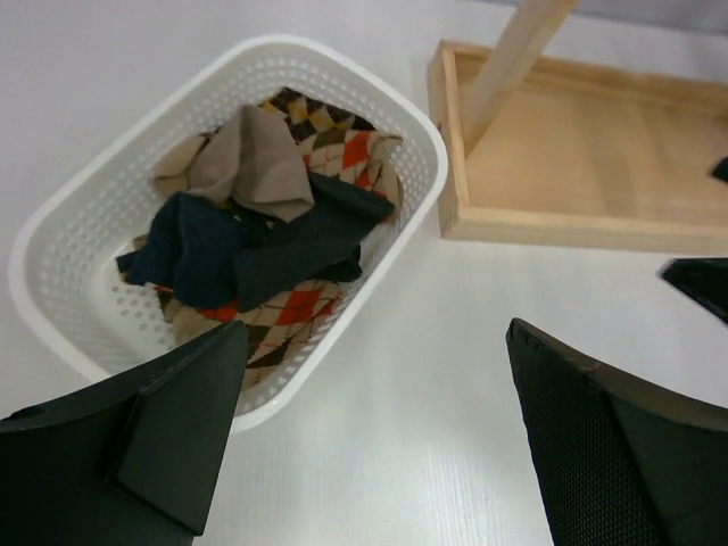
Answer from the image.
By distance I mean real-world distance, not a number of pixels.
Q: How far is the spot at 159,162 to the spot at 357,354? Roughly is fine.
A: 10 inches
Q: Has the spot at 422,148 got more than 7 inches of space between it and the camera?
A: yes
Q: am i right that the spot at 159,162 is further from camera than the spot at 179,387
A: yes
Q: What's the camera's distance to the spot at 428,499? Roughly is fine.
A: 16 inches
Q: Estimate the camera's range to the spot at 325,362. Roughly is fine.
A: 17 inches
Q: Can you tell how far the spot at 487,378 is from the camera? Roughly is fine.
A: 18 inches
